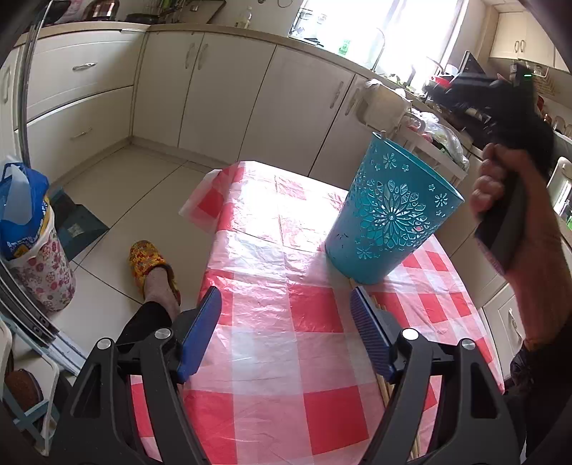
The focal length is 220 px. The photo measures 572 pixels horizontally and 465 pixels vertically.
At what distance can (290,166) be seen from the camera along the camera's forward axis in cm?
108.6

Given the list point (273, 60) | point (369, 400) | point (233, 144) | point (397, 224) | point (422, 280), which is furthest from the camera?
point (233, 144)

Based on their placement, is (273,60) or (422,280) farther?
(273,60)

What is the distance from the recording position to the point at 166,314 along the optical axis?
1.444 feet

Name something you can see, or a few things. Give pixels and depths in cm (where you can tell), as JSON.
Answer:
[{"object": "yellow slipper", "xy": [149, 264], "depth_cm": 53.6}, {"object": "blue bag", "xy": [25, 218]}, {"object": "red-checked tablecloth", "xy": [286, 358], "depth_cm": 16.1}, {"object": "teal cut-out utensil holder", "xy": [389, 214], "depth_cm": 20.3}]

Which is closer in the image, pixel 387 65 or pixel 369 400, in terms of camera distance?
pixel 369 400

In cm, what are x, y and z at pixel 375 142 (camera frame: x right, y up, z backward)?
(9.6, 9.5, -20.5)

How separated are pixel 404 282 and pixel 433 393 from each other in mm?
181

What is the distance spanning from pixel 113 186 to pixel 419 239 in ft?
3.740

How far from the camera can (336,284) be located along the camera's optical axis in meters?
0.251

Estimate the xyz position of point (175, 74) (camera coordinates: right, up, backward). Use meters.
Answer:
(-0.559, 0.810, -0.808)

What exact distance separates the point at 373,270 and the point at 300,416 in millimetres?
184

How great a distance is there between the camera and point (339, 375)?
16.2 cm

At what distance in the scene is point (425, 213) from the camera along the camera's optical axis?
18.4 centimetres

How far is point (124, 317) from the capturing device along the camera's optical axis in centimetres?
46.8

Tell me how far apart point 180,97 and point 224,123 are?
0.970 feet

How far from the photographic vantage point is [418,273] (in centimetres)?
33.4

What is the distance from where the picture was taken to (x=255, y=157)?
3.553 feet
